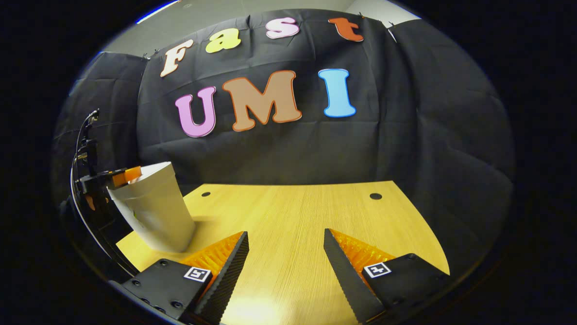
estimated 3D distance, the bare wooden table @ (293,217) to the spot at (287,214): 2.3 cm
depth of the spot at (274,121): 72.1 cm
depth at the bare wooden table @ (293,217): 48.1 cm
